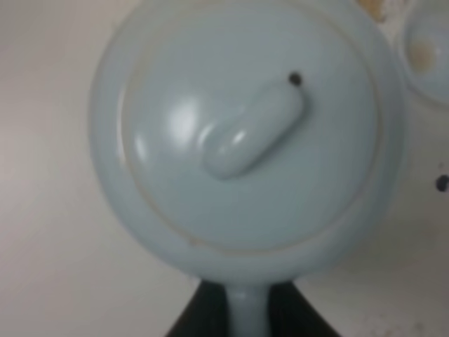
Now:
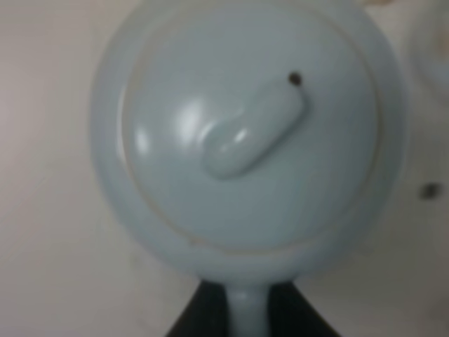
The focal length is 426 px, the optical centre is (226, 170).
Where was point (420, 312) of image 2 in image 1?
[424, 298]
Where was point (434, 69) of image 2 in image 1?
[413, 85]
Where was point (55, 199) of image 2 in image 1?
[103, 218]
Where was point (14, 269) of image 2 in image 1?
[72, 280]
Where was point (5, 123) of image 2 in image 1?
[60, 158]
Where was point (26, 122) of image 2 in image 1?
[77, 156]
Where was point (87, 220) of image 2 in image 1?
[130, 234]
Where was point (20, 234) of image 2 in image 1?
[76, 249]
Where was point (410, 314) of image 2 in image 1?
[414, 300]
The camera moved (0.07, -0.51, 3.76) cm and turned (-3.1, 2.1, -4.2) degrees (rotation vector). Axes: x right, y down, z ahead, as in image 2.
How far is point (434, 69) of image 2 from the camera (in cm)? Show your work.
In image 1: (413, 85)
Lens distortion: small
With the camera's turn undone = (413, 85) rotated by (3.1, -2.1, 4.2) degrees = (403, 76)
Shift in x = 403 - 434 = -31 px
Pixels from centre = 403 - 226 = 177 px
Depth = (focal length × move right - pixels from centre × move ahead) / shift = (426 × 0.07 - 177 × 3.76) / (-31) = (29.82 - 665.52) / (-31) = -635.7 / (-31) = 20.5 cm
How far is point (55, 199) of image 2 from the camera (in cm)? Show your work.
In image 1: (103, 218)
Lens distortion: small
With the camera's turn undone = (103, 218) rotated by (3.1, -2.1, 4.2) degrees = (84, 185)
Shift in x = 84 - 55 = 29 px
Pixels from centre = 84 - 226 = -142 px
Depth = (focal length × move right - pixels from centre × move ahead) / shift = (426 × 0.07 - (-142) × 3.76) / 29 = (29.82 - (-533.92)) / 29 = 563.74 / 29 = 19.4 cm
